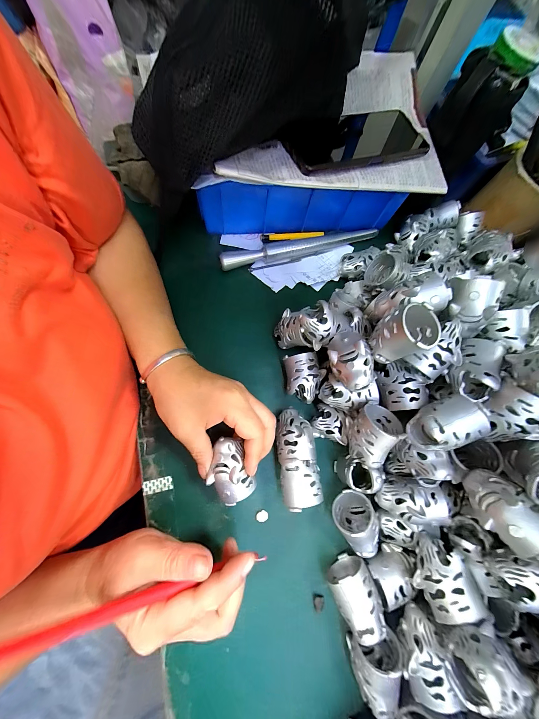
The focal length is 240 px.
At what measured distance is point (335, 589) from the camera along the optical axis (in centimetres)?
20.7

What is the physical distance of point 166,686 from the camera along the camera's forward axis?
20.3cm

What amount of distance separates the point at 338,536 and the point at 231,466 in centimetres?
14.1

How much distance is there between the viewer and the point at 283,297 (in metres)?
0.320

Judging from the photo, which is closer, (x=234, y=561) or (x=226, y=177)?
(x=234, y=561)

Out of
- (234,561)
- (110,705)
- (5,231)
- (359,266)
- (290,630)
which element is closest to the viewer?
(5,231)

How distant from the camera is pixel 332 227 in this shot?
347mm

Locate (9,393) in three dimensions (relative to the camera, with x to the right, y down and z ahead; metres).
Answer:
(-0.157, 0.020, 0.143)

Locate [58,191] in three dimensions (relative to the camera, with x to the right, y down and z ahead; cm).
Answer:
(-12.8, -10.2, 14.4)

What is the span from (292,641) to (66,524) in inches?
9.00

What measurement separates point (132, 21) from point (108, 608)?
234.5 centimetres

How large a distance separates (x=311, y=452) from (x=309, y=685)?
0.203m

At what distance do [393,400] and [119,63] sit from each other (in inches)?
66.21

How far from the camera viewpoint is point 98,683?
387 millimetres

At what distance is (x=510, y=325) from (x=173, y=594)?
0.339m

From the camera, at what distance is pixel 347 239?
343mm

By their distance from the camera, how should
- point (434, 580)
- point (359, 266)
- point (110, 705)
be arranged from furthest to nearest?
point (110, 705)
point (359, 266)
point (434, 580)

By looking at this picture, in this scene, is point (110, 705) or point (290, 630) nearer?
point (290, 630)

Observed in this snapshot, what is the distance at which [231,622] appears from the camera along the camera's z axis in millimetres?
164

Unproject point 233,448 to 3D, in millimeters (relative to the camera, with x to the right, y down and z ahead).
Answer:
(-33, 83, 220)

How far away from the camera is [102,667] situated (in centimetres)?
40.7

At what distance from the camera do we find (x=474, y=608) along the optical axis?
178 mm
